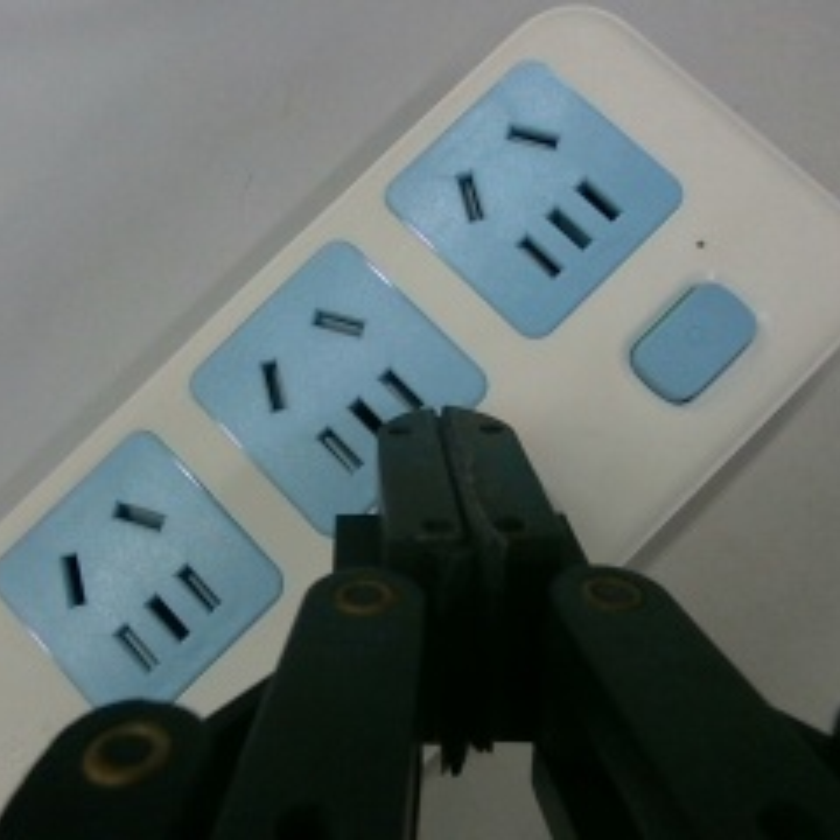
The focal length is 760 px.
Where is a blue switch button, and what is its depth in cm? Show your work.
Location: (701, 337)
Endpoints: (650, 387), (739, 298)
Size in the image = √((739 − 650)² + (387 − 298)²) = 126 px
Actual size ≈ 1.9 cm
Distance from the camera = focal length × actual size / size in the image = 760 × 1.9 / 126 = 11.5 cm
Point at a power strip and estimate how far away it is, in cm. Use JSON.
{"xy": [582, 271], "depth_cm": 11.6}
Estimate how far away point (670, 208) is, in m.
0.116
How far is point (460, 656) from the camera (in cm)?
7.2
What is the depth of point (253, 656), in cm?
11.2
